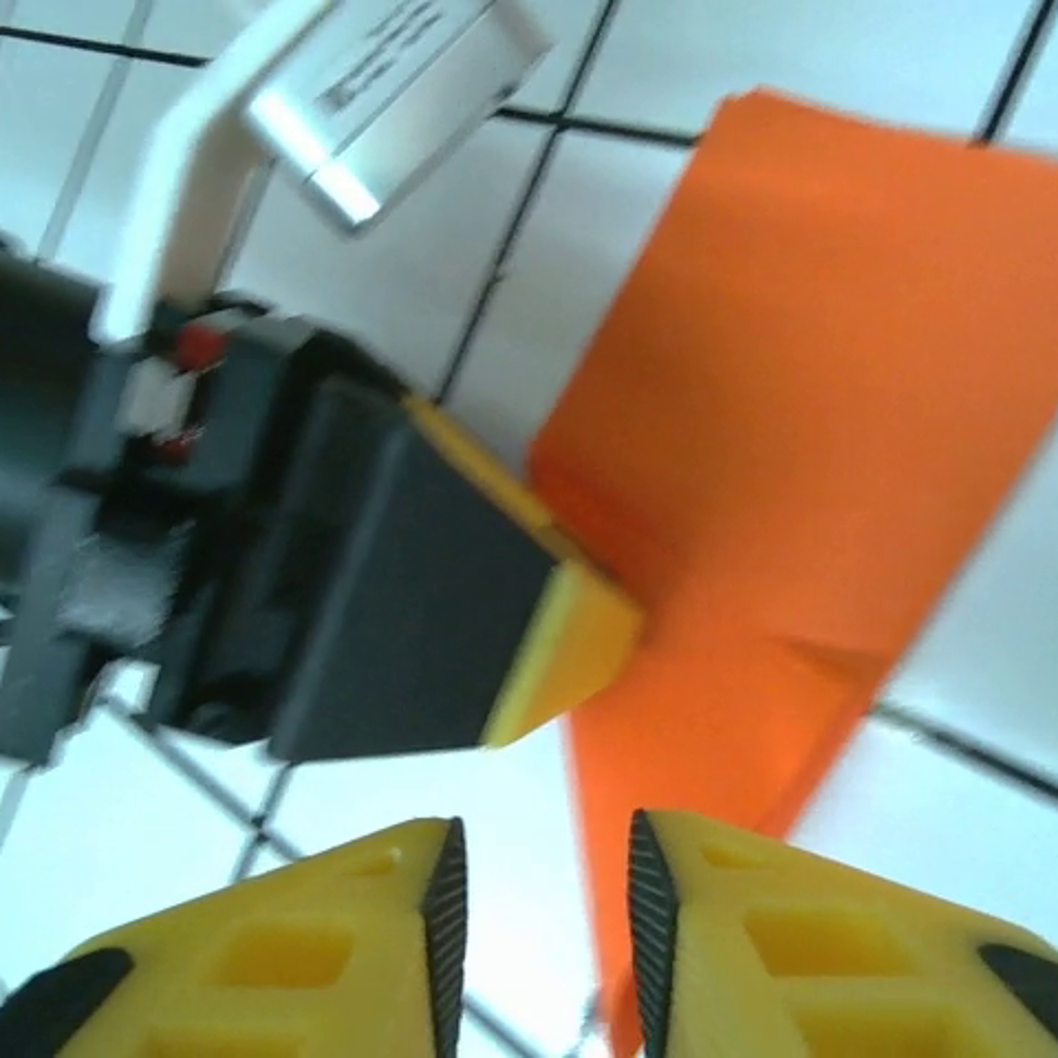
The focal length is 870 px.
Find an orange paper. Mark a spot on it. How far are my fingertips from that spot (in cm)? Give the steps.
Where the fingertips would meet: at (549, 859), depth ~ 9.3 cm
Orange paper: at (862, 314), depth ~ 17.6 cm
Forward = object depth - fingertip depth = 17.6 - 9.3 = 8.3 cm
Right of the fingertips ~ 6.5 cm
Down from the fingertips ~ -8.0 cm
Total distance = sqrt(forward**2 + right**2 + down**2) = sqrt(8.3**2 + 6.5**2 + (-8.0)**2) = 13.2 cm
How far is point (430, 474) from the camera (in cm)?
13.2
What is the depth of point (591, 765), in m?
0.188
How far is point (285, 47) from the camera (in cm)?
11.9
